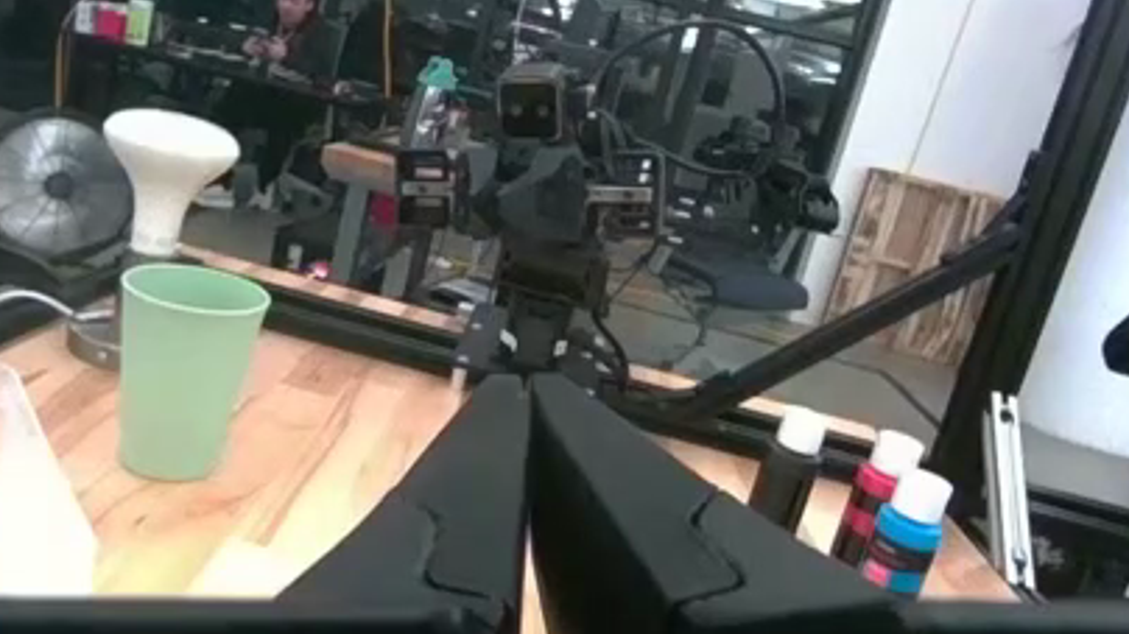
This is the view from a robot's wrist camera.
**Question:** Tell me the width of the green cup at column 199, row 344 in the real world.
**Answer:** 67 mm

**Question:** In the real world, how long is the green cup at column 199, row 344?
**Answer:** 124 mm

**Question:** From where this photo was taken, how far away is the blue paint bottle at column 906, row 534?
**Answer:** 505 mm

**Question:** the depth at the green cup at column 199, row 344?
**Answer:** 481 mm

